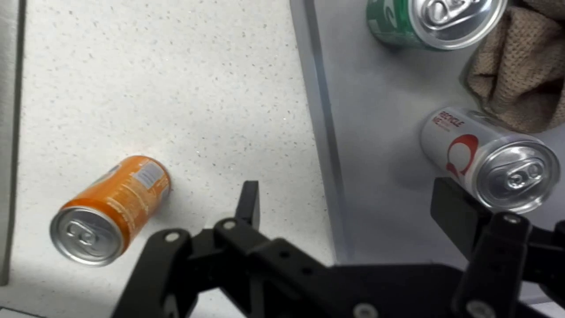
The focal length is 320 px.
Length of the straight line joining the grey can located at 459,141 and the orange can located at 128,194 in centimeters? Digits only.

26.5

How wide must the gripper open to fit around the orange can located at 128,194 in centimeters? Digits only.

5.6

